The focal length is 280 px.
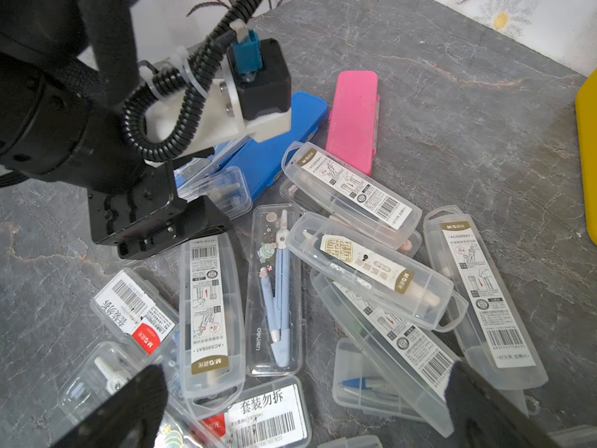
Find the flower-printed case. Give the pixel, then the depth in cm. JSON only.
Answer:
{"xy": [273, 290], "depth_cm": 23.8}

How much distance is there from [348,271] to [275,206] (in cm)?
10.3

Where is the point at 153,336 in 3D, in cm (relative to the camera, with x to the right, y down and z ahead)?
(-11.6, 8.4, 22.7)

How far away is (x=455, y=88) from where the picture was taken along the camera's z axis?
0.36m

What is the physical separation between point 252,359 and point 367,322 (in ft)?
0.30

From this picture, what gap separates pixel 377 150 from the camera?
326 millimetres

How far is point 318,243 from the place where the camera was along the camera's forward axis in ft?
0.75

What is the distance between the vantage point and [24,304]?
0.28 metres

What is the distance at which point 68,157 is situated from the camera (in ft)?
0.47

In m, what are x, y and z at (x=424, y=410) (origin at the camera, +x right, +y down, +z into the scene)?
(0.074, 0.102, 0.166)

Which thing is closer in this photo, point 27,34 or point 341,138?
point 27,34

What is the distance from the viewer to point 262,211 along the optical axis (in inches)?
10.85

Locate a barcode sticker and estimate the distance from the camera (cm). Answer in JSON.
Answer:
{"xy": [267, 413], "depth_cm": 19.4}

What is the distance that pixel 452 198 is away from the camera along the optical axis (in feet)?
0.94

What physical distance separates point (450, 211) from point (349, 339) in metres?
0.16

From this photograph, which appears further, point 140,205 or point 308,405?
point 308,405

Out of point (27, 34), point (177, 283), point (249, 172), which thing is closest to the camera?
point (27, 34)

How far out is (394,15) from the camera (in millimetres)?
463

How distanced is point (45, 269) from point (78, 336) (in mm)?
89
